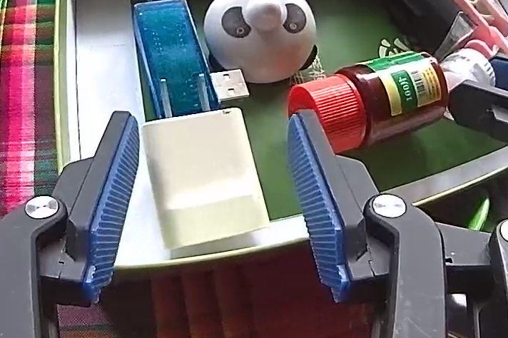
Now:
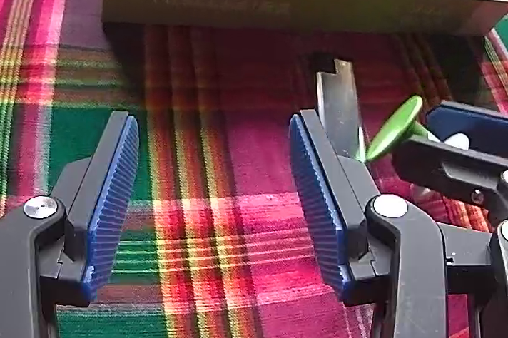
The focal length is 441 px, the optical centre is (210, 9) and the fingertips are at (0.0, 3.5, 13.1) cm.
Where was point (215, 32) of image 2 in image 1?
[246, 271]
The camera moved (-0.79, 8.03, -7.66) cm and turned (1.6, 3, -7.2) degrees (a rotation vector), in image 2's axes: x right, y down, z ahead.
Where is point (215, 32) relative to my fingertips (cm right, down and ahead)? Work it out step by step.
Same point in image 1: (246, 271)
Lens distortion: too large to triangulate
Estimated depth ≈ 20.1 cm
Right of the camera = (x - centre x) × depth / focal length = (215 - 210) × 20.1 / 441 = 0.2 cm
Down from the camera = (y - centre y) × depth / focal length = (32 - 9) × 20.1 / 441 = 1.0 cm
Offset = (right, down, depth) - fingertips = (0.2, 1.0, 20.1) - (0.0, 3.5, 13.1) = (0.2, -2.5, 7.0) cm
Between the fingers? no
